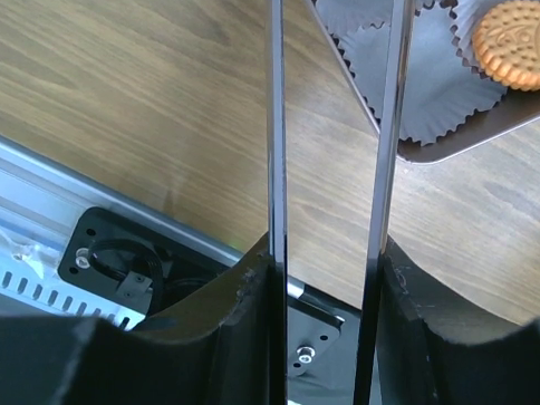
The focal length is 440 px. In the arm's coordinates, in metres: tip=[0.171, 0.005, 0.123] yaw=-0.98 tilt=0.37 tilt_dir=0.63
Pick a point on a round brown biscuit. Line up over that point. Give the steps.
Round brown biscuit: pixel (524, 41)
Going straight down, the gripper lands at: (331, 118)
Offset right in the image ≈ 0.090 m
Offset up in the image ≈ 0.048 m
Image right, in the arm's axes = (cos(yaw), sin(yaw)) = (cos(-0.98), sin(-0.98)) = (0.557, -0.830)
Image up, in the arm's axes = (-sin(yaw), cos(yaw)) = (0.830, 0.557)
Move = offset right × image right + offset up × image up = 0.090 × (0.557, -0.830) + 0.048 × (0.830, 0.557) = (0.090, -0.048) m
New position = tip + move = (0.171, 0.005) + (0.090, -0.048) = (0.261, -0.043) m
Distance to move = √(0.090² + (-0.048)²) = 0.102 m
Lined up before the move (within 0.02 m)? 0.102 ≥ 0.02, so no
